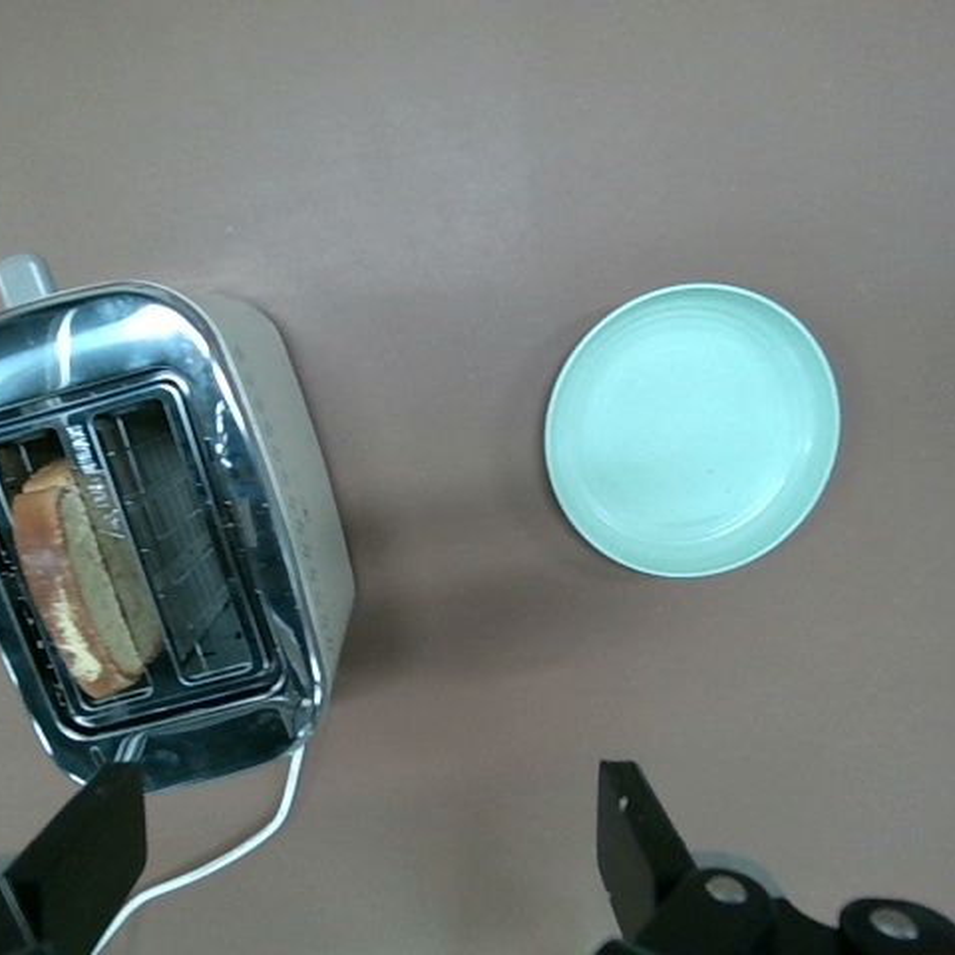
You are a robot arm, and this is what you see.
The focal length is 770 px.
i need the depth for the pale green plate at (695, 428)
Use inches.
21.1 inches
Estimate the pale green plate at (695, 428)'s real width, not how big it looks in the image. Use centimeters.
20.2 centimeters
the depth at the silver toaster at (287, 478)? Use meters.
0.401 meters
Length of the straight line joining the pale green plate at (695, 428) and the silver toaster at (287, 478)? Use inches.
11.6 inches
